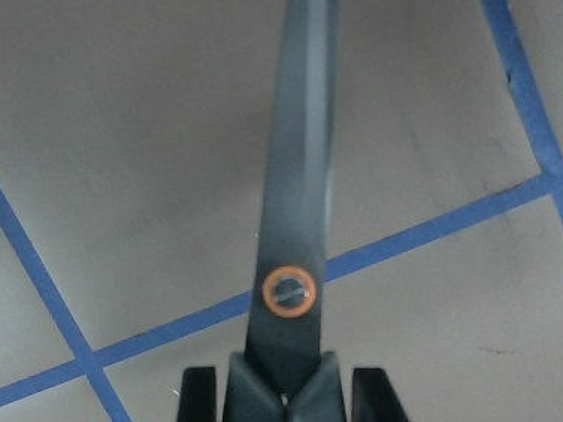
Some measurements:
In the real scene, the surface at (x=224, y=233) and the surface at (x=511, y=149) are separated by 13.3 centimetres, point to point.
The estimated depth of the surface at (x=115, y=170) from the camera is 32.1 centimetres.
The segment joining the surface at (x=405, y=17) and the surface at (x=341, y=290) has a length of 12.6 centimetres.
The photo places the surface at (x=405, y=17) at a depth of 29.9 centimetres.
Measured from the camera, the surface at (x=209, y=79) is 30.8 centimetres away.
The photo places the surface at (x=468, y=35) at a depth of 30.0 centimetres.
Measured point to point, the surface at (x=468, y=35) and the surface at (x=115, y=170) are 16.5 centimetres apart.
